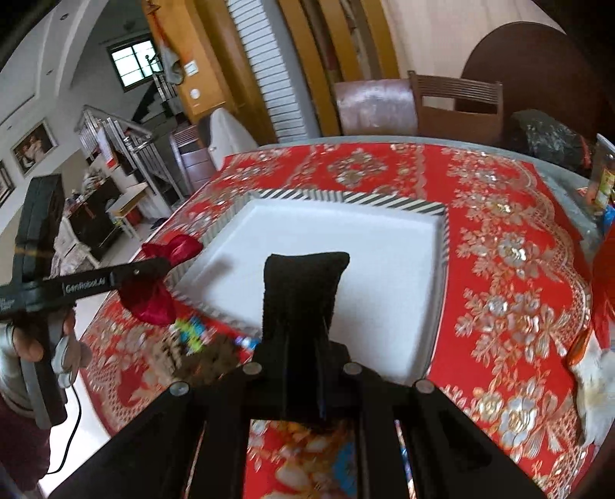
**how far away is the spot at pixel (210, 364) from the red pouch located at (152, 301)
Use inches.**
3.3

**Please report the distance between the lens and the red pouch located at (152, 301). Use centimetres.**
18.1

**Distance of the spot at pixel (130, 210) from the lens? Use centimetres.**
208.8

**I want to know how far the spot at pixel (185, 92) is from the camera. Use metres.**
1.004

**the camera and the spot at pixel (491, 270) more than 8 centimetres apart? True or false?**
true

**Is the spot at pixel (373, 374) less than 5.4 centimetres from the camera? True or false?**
false

